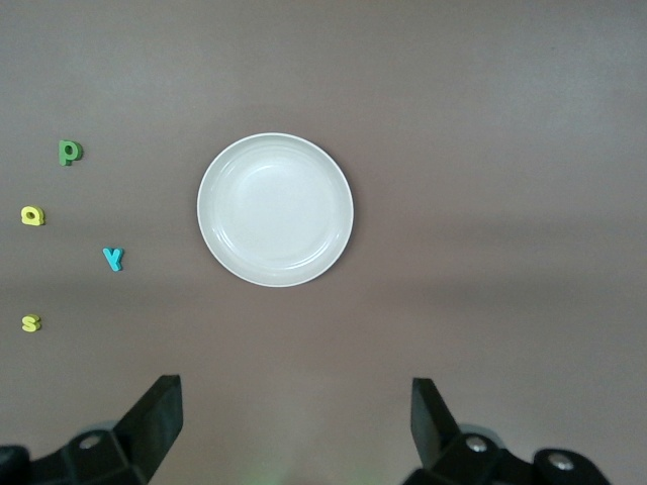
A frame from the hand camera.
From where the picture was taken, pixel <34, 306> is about 22.3 in away.
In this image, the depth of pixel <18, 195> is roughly 20.7 in.
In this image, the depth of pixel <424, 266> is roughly 21.0 in.
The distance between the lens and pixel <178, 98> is 19.2 in.
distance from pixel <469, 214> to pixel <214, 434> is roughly 20.1 in
